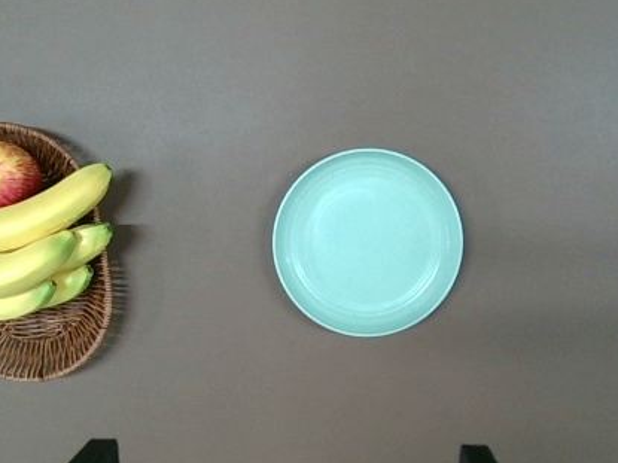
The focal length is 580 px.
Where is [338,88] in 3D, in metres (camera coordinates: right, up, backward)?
(0.032, 0.150, -0.613)

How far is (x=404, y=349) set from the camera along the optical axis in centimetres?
64.0

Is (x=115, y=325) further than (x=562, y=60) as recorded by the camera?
Yes

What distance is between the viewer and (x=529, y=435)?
2.105 feet

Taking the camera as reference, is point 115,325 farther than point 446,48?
Yes

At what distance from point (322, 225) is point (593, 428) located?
1.268 feet

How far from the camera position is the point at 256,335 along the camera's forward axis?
0.65m

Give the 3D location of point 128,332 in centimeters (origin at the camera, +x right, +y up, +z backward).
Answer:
(-20.5, -11.6, -65.7)

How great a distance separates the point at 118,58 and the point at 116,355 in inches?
12.87

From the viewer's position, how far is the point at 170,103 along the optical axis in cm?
62.5

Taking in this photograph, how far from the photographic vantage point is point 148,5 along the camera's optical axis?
2.019ft

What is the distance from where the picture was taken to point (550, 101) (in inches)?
23.67

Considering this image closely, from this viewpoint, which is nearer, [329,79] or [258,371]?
[329,79]

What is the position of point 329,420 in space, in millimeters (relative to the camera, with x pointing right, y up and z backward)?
(24, -218, -654)

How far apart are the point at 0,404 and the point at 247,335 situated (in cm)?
30.7

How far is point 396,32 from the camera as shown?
1.980ft

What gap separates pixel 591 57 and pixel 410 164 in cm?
21.9

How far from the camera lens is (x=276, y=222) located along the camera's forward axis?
60.6 centimetres

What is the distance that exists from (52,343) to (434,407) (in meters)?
0.44

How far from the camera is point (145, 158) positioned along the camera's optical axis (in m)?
0.63

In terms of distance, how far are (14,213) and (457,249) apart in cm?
44.4
